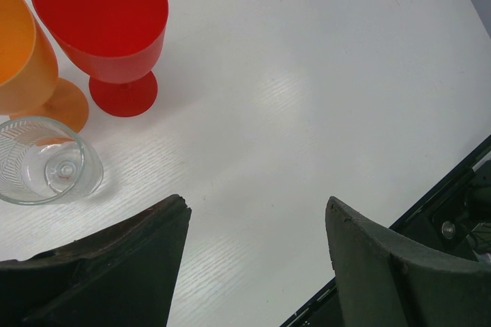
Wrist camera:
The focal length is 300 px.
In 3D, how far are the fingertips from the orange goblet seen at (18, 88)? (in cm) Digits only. 17.2
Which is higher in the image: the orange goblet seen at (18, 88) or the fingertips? the orange goblet seen at (18, 88)
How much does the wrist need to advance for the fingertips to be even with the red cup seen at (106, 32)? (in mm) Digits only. 122
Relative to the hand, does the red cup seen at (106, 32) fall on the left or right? left
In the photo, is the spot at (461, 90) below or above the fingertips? above
